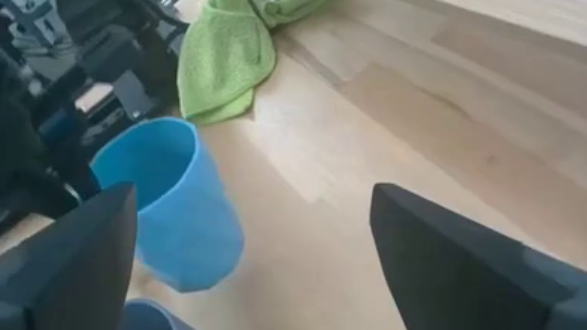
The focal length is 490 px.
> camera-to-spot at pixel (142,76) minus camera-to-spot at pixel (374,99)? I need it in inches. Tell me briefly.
It's 3.5 inches farther away.
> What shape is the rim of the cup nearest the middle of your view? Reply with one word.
Round
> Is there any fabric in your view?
Yes, there is a piece of fabric near the top.
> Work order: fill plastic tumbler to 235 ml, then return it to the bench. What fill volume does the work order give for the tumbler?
The work order gives a fill volume of 235 ml.
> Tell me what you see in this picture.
Two dark gripper fingers reach over a light wooden surface with a blue cup, part of another blue item at the bottom edge, a lime-green cloth and some dark equipment at the upper left.
